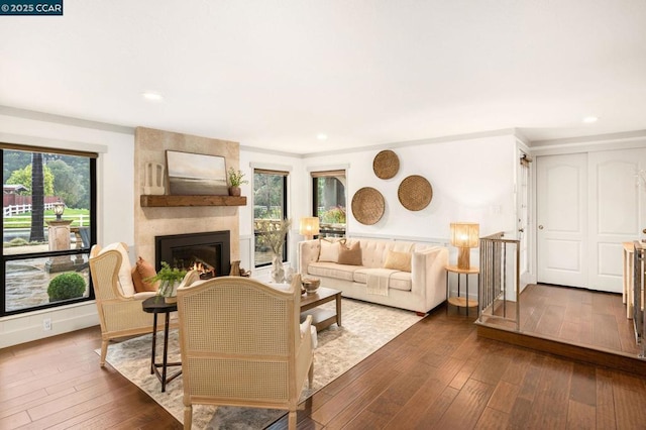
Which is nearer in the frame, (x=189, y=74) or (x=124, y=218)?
(x=189, y=74)

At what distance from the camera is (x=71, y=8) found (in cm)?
174

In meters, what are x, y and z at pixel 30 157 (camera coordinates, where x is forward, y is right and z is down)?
(3.71, -3.27, -0.64)

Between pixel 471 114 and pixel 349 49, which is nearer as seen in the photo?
pixel 349 49

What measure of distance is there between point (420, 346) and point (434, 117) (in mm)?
2606

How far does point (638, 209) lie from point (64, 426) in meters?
6.95

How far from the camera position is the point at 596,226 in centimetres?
512

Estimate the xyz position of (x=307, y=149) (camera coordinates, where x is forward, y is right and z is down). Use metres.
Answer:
(6.33, -0.30, -1.24)

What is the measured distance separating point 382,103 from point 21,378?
4093 millimetres

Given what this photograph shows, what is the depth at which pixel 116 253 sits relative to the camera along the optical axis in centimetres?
296

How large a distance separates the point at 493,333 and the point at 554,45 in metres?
2.77

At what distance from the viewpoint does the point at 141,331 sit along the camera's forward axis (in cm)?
313

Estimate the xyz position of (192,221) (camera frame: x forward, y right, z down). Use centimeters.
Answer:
(488, -192, 10)

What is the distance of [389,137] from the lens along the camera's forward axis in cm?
521

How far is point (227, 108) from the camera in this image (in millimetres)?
3570

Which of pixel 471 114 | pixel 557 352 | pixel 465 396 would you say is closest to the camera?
pixel 465 396

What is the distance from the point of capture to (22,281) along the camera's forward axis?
3670 millimetres

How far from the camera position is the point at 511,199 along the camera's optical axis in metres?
4.54

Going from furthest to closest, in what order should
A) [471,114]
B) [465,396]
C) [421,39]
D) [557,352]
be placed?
[471,114], [557,352], [465,396], [421,39]

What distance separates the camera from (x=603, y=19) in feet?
6.12

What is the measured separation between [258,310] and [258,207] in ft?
14.3

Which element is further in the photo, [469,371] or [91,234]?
[91,234]

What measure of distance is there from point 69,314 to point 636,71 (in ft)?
19.7
